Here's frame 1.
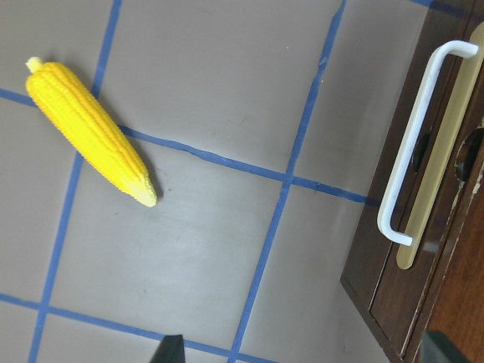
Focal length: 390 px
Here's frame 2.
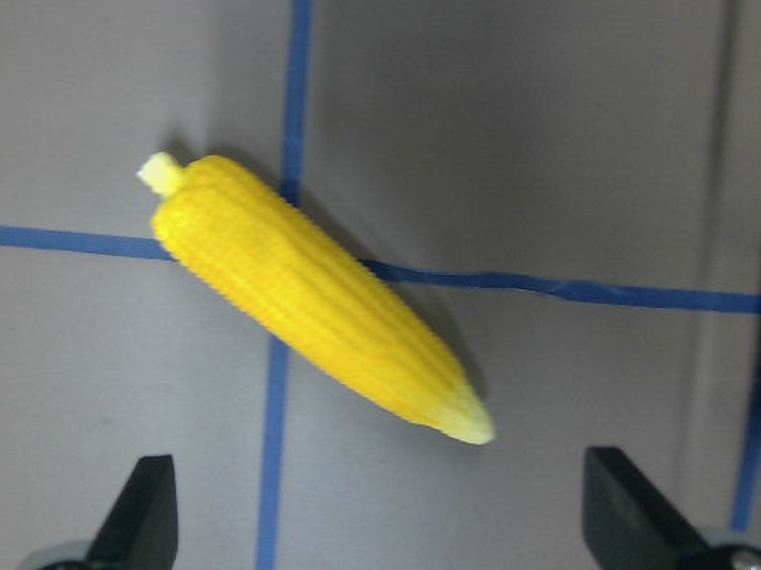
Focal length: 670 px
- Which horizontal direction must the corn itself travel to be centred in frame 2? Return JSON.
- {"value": "right"}
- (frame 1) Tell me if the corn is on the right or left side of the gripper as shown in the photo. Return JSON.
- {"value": "left"}
